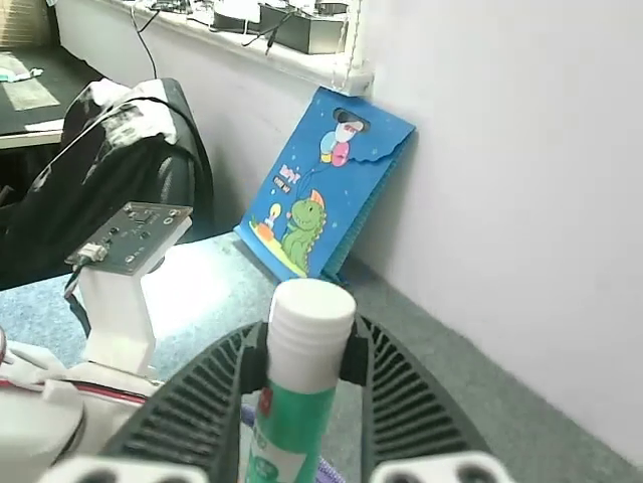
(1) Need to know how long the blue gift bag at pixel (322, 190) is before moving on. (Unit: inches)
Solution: About 10.4 inches, I think.
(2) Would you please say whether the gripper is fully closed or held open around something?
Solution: The gripper is partly open, with its jaws closed around a white-capped green tube.
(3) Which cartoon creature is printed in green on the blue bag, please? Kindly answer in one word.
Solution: Dinosaur
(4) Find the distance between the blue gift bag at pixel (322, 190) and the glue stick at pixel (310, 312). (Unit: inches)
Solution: Roughly 19.6 inches.
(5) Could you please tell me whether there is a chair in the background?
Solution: Yes, there is.
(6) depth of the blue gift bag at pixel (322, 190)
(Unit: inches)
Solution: The blue gift bag at pixel (322, 190) sits about 23.8 inches away.
